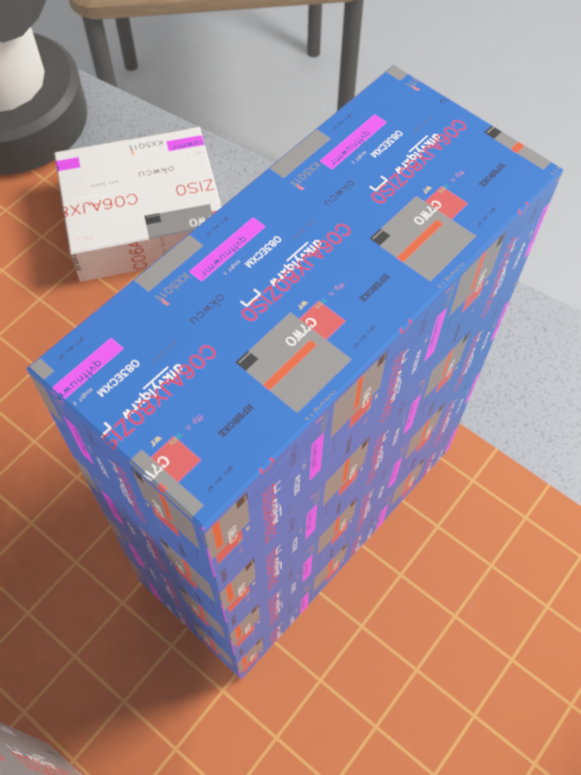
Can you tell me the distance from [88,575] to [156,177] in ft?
0.745

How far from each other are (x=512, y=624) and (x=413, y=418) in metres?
0.141

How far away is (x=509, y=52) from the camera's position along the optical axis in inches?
71.61

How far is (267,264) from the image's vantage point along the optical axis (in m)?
0.246

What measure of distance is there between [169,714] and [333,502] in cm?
15.0

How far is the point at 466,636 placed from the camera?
1.324ft

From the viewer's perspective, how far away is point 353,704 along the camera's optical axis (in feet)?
1.277

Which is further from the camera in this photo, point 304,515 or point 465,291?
point 304,515

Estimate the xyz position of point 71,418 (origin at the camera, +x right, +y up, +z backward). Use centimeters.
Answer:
(-5.9, -0.8, -23.3)

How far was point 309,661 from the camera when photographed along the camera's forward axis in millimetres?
398

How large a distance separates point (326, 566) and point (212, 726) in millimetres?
88

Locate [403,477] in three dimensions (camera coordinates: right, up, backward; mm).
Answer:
(51, -41, -393)

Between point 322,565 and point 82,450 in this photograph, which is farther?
point 322,565

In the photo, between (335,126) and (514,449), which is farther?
(514,449)

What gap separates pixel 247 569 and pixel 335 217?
0.363 ft

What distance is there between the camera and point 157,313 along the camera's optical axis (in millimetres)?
238

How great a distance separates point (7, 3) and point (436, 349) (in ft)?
1.029

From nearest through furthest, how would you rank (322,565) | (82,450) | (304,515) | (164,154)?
(82,450) → (304,515) → (322,565) → (164,154)

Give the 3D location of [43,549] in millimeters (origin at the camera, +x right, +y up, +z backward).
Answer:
(-120, -79, -422)

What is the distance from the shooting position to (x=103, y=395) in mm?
226

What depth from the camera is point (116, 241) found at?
47.6 cm

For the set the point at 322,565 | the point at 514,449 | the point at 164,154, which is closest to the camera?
the point at 322,565

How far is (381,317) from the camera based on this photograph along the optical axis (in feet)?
0.779
